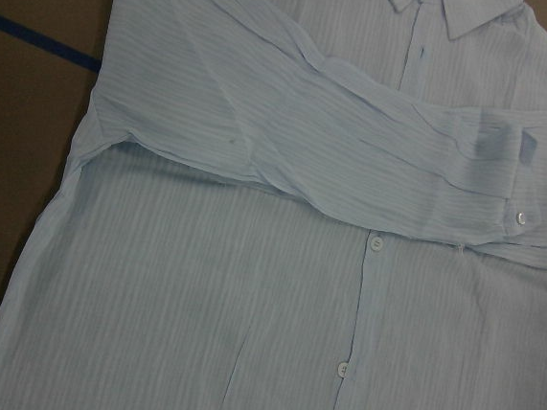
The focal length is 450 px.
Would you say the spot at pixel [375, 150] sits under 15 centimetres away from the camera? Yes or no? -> No
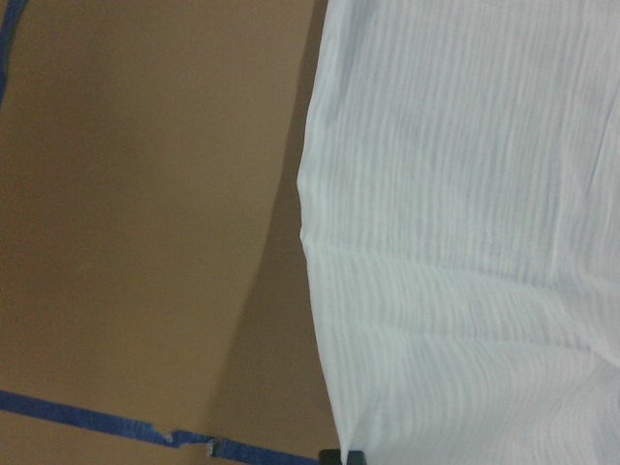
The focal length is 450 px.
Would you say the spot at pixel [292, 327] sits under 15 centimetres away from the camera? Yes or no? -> No
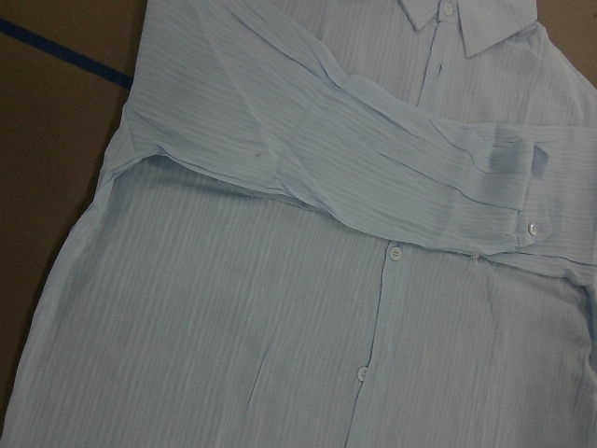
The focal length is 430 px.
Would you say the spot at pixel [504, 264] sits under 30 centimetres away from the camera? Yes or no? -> No
